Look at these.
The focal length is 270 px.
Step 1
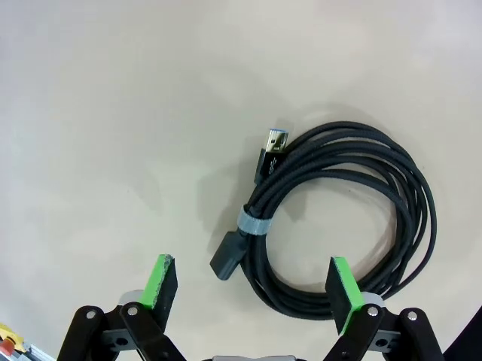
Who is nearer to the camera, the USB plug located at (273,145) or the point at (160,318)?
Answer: The point at (160,318) is nearer the lens.
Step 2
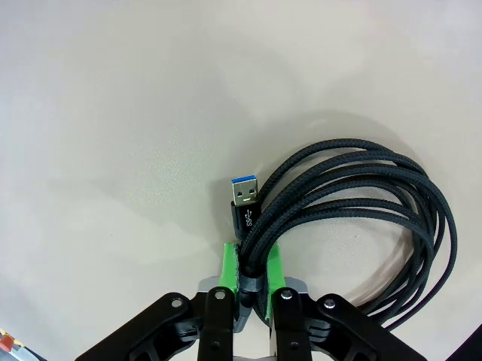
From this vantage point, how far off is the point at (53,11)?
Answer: The camera is 0.107 m from the point at (53,11).
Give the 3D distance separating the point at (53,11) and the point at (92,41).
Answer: Roughly 0.042 m.
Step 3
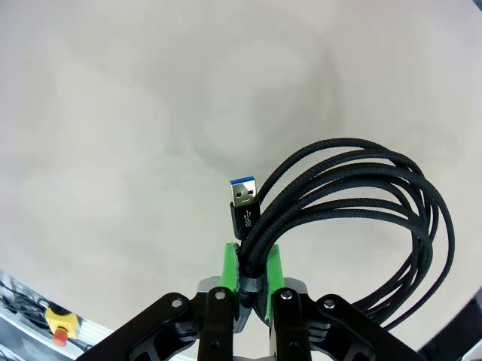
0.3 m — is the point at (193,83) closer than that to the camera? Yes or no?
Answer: Yes.
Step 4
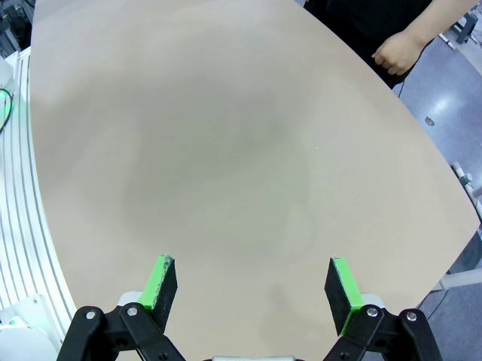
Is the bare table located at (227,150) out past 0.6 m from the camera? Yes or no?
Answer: No.
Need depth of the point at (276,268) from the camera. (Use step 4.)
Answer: That's 0.306 m.
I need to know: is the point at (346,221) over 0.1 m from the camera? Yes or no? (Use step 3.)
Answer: Yes.
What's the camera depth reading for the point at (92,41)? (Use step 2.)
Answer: Somewhere near 0.115 m.
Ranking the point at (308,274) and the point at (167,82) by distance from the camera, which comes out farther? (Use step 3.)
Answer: It would be the point at (308,274).
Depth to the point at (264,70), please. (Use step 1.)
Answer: The camera is 0.149 m from the point at (264,70).
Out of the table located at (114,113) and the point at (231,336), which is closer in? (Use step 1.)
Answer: Looks like the table located at (114,113).
